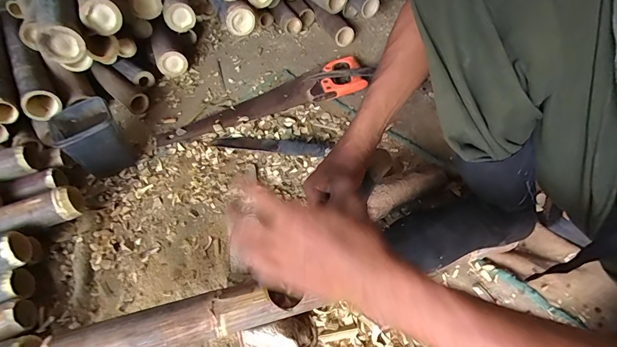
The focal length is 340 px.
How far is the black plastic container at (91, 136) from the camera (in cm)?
71.3
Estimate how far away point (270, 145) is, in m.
0.722
